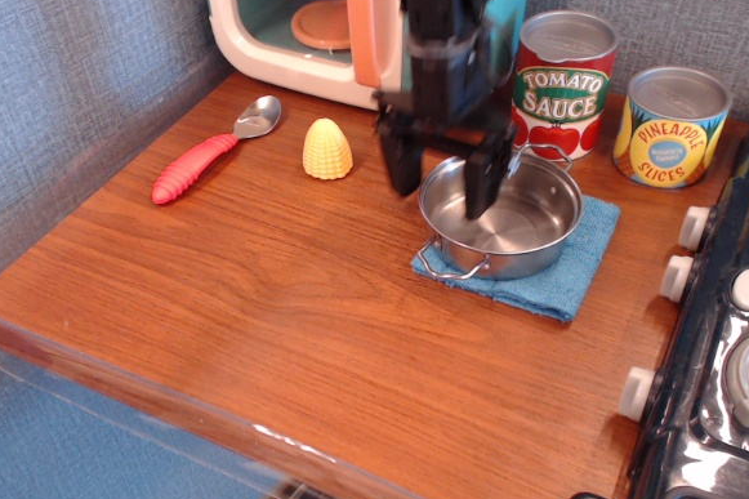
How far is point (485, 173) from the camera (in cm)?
46.4
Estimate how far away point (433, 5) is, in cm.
42.4
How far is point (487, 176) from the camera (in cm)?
46.6
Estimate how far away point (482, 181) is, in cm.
46.7
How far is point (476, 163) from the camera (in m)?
0.46
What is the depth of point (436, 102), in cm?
45.9
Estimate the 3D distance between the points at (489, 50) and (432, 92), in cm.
4.6
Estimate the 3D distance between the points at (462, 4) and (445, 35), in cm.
1.9
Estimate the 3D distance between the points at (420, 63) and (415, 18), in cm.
2.7
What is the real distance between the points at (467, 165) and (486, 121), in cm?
2.8
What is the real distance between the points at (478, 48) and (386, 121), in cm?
7.5
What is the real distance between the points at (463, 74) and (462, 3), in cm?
4.1
